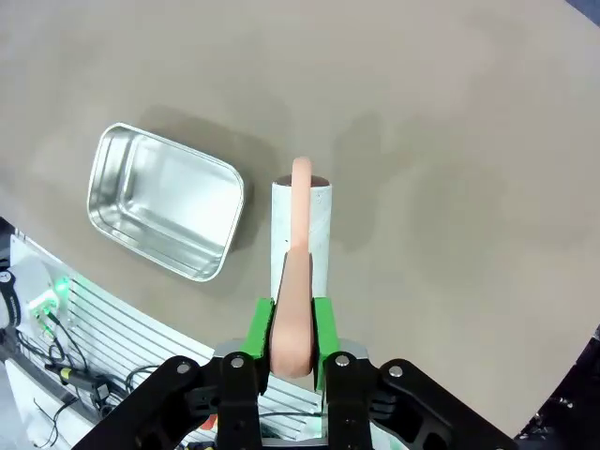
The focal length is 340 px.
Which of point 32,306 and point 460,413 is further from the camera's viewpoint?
point 32,306

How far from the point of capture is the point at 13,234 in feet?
2.08

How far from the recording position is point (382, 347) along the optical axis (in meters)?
0.38

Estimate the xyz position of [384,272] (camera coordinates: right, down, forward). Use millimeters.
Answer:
(91, 45, 362)

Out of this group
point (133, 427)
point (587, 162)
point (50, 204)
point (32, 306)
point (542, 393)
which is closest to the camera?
point (133, 427)

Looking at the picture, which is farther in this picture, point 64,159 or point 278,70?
point 64,159

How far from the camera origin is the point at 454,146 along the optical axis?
0.32 meters

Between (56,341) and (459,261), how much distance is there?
2.660ft

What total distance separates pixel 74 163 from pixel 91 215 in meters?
0.12

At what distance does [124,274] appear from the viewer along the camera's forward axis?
0.42 metres

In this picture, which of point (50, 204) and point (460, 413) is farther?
point (50, 204)

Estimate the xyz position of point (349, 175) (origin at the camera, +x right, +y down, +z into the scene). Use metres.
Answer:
(0.049, -0.057, 0.344)

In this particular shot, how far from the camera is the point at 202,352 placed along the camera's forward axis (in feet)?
1.98

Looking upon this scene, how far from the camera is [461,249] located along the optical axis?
343 millimetres

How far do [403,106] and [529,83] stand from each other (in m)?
0.15

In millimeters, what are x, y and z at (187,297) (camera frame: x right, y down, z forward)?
(-145, 85, 409)

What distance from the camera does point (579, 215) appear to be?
1.010 ft

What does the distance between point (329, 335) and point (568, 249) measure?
371 millimetres

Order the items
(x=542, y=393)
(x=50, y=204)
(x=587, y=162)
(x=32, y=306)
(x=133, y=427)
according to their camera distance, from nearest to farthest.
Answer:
1. (x=133, y=427)
2. (x=587, y=162)
3. (x=542, y=393)
4. (x=50, y=204)
5. (x=32, y=306)

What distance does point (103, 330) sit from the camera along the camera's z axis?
64.0cm

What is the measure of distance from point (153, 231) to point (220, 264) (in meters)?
0.12

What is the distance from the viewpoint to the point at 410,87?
31.2 centimetres

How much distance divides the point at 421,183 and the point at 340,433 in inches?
11.80
